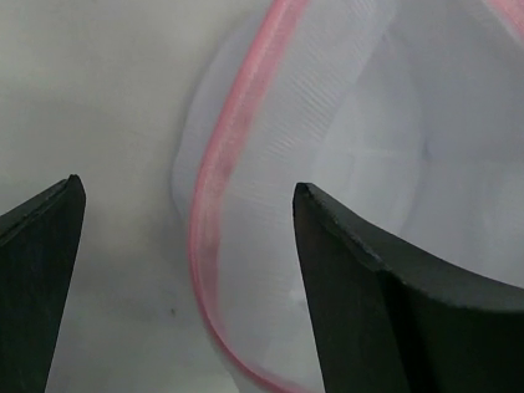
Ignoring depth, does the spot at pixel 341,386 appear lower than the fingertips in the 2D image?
yes
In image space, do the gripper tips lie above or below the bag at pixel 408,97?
below
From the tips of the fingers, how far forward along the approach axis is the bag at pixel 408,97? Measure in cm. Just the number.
10.1
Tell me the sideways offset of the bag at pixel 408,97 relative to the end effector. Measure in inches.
right 4.5
